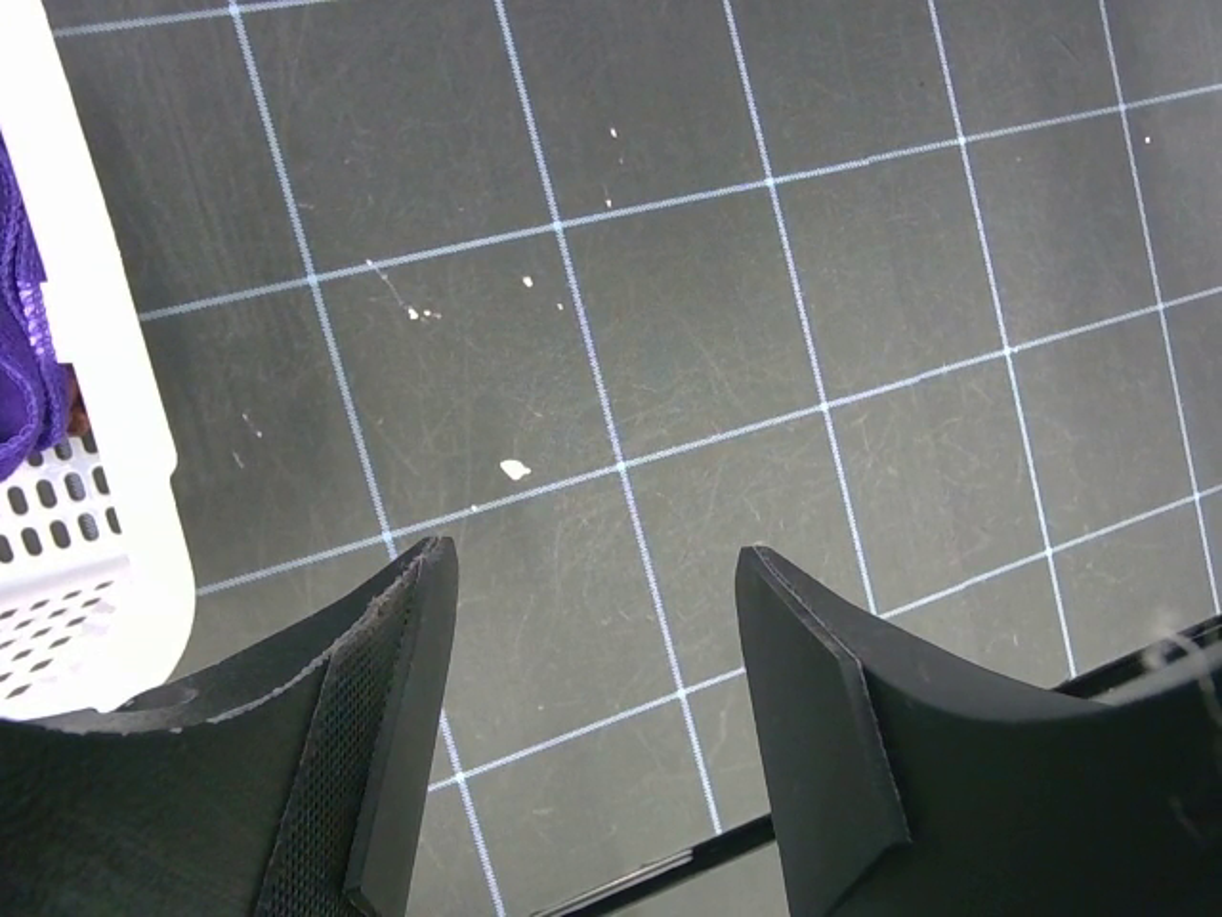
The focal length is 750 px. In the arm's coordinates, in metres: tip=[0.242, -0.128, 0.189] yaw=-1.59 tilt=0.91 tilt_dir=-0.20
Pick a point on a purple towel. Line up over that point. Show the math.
Purple towel: pixel (31, 377)
Where the gripper would land: (502, 511)
Gap right in the image ≈ -0.144 m
Gap up in the image ≈ 0.043 m
Image right, in the arm's axes = (cos(yaw), sin(yaw)) = (cos(-1.59), sin(-1.59)) = (-0.019, -1.000)
Image up, in the arm's axes = (-sin(yaw), cos(yaw)) = (1.000, -0.019)
Move = gap right × image right + gap up × image up = -0.144 × (-0.019, -1.000) + 0.043 × (1.000, -0.019) = (0.046, 0.143) m
Target = tip + move = (0.242, -0.128) + (0.046, 0.143) = (0.288, 0.015) m
Length of the move = √(0.046² + 0.143²) = 0.150 m
Already lined up (within 0.02 m)? 0.150 ≥ 0.02, so no
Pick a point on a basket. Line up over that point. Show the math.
Basket: pixel (96, 564)
Where the gripper would land: (502, 511)
Gap right in the image ≈ -0.152 m
Gap up in the image ≈ -0.019 m
Image right, in the arm's axes = (cos(yaw), sin(yaw)) = (cos(-1.59), sin(-1.59)) = (-0.019, -1.000)
Image up, in the arm's axes = (-sin(yaw), cos(yaw)) = (1.000, -0.019)
Move = gap right × image right + gap up × image up = -0.152 × (-0.019, -1.000) + (-0.019) × (1.000, -0.019) = (-0.016, 0.152) m
Target = tip + move = (0.242, -0.128) + (-0.016, 0.152) = (0.226, 0.024) m
Length of the move = √((-0.016)² + 0.152²) = 0.153 m
Already lined up (within 0.02 m)? 0.153 ≥ 0.02, so no
